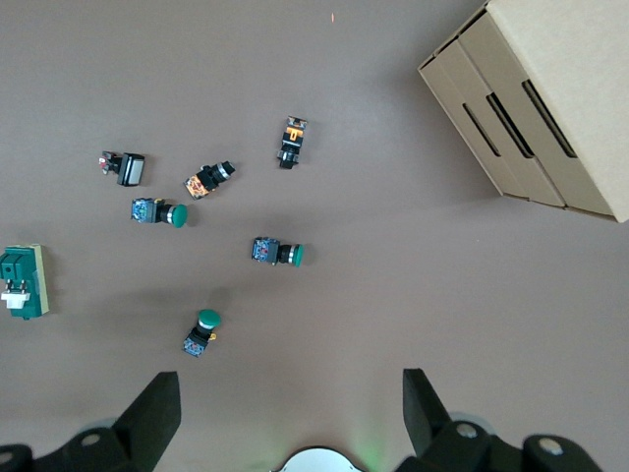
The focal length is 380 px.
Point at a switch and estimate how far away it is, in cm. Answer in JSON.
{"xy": [25, 281], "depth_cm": 61.3}
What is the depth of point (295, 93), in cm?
58.1
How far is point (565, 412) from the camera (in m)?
0.694
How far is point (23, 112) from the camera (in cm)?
59.2
